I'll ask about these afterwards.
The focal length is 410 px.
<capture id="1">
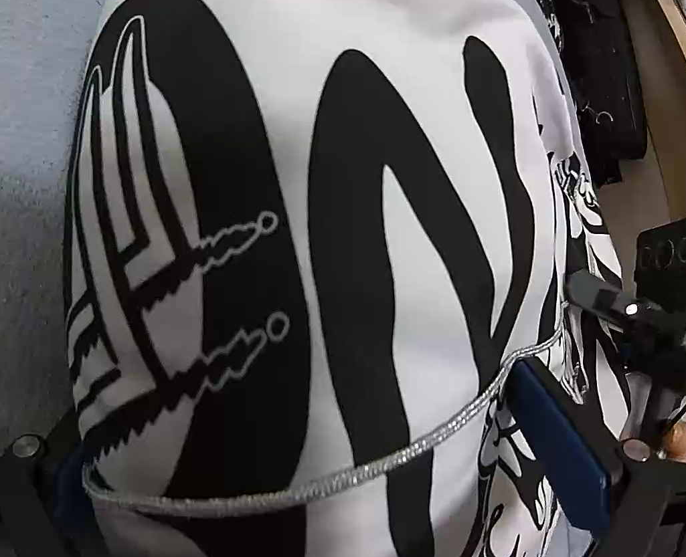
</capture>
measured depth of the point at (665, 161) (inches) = 30.4
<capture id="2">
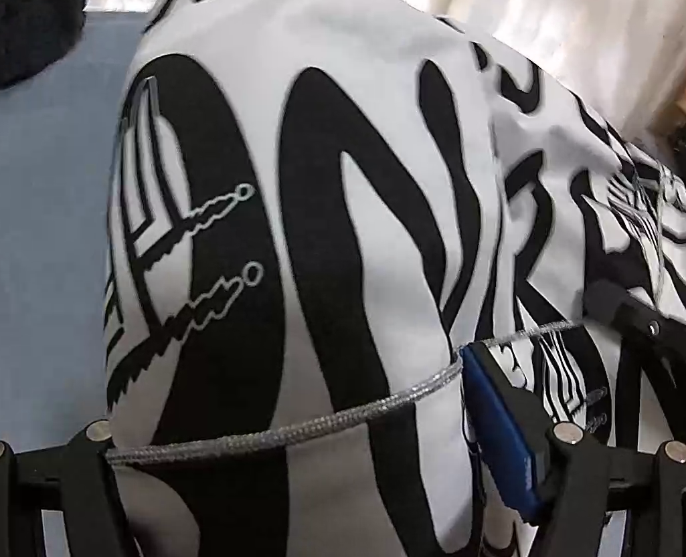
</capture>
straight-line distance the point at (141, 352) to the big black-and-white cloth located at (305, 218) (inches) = 1.6
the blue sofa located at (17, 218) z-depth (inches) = 15.3
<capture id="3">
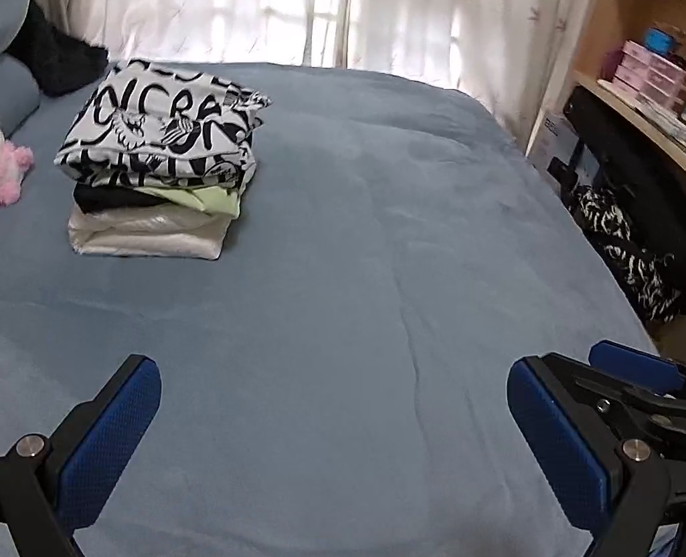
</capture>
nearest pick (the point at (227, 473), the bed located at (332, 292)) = point at (227, 473)
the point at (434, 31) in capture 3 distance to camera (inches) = 48.2
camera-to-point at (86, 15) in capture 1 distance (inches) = 3.9
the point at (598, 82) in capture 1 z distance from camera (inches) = 27.7
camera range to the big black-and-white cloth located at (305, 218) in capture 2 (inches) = 3.0
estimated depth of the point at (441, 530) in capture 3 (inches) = 17.4
